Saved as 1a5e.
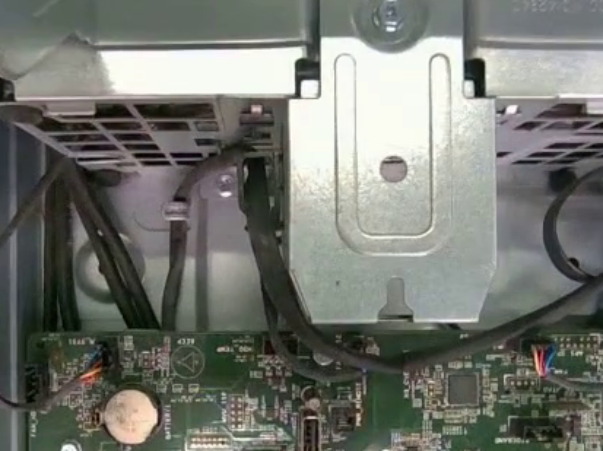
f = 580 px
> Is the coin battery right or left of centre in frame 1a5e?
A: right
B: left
B: left
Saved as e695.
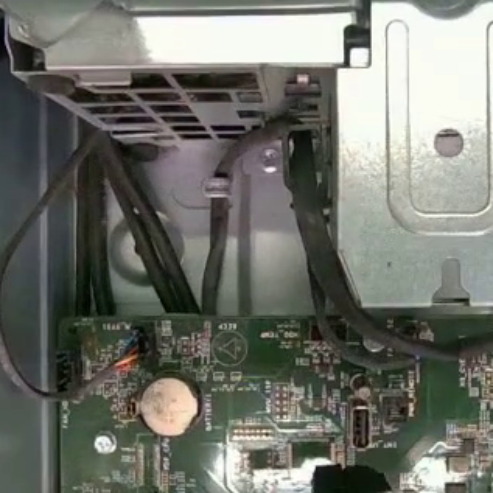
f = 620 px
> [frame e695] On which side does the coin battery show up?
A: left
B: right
A: left
